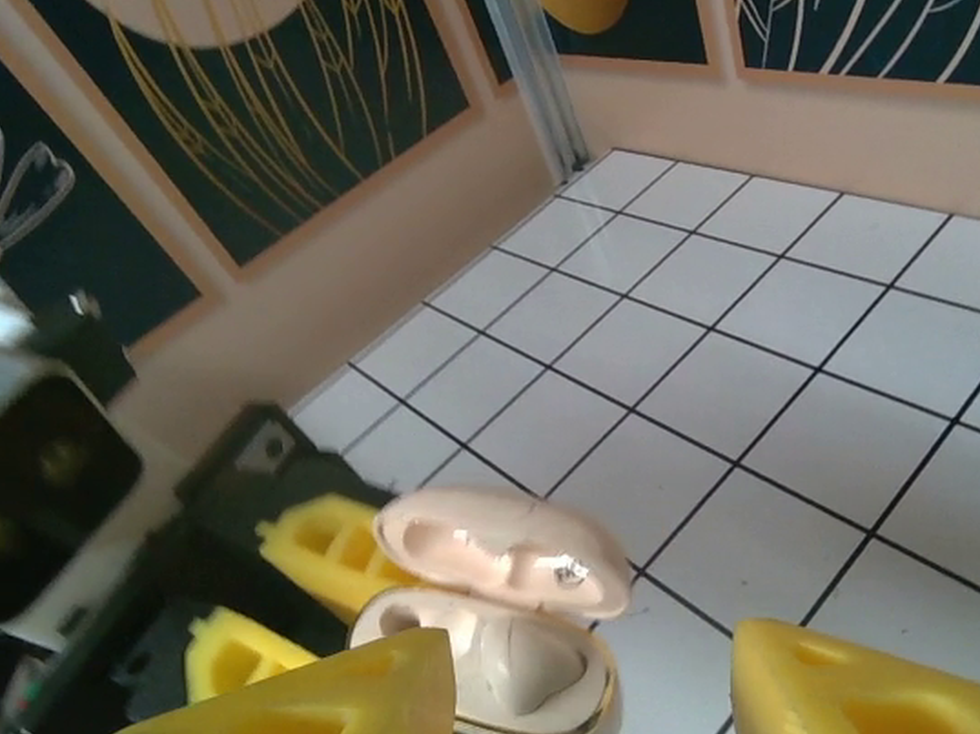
In the picture, does the case at 527,569 sit to the left or to the right of the jaws of the gripper?
Answer:
Left
If the gripper moves 3 cm forward, will its fingertips undershoot the case at 527,569? Write 1 for yes and 0 for no.
Answer:
1
Would the small pale earbud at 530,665 be too far for the gripper if its fingertips can move just 7.8 cm? Write 1 for yes and 0 for no.
Answer:
0
